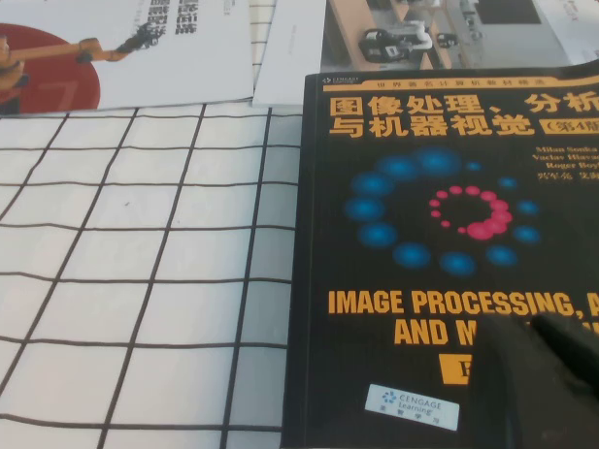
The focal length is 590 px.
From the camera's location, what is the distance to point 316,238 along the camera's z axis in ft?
0.922

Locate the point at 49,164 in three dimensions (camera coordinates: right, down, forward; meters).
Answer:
(-0.167, -0.040, 0.395)

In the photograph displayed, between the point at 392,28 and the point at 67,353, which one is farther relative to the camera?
the point at 392,28

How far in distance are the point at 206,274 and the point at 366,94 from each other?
0.158 m

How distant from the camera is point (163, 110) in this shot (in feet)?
1.451

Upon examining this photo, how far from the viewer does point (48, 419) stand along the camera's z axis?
0.836 feet

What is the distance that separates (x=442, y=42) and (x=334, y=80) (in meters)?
0.161

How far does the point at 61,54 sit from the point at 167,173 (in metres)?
0.212

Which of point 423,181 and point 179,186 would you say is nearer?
point 423,181

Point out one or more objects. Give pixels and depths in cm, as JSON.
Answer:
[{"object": "black textbook", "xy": [446, 235], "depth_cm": 27.8}]

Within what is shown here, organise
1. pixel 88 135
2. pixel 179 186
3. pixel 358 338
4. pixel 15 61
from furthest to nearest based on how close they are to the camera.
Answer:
pixel 15 61 → pixel 88 135 → pixel 179 186 → pixel 358 338

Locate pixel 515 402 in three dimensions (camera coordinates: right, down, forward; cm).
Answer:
(2.9, 2.4, 8.0)

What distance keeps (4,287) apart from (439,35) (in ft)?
1.303

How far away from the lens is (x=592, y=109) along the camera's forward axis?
353 millimetres

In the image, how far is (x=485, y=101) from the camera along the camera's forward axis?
0.365 m

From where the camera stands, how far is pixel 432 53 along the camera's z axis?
1.608 ft

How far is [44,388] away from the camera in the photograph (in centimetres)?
26.6

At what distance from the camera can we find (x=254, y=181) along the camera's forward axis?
37.2 cm
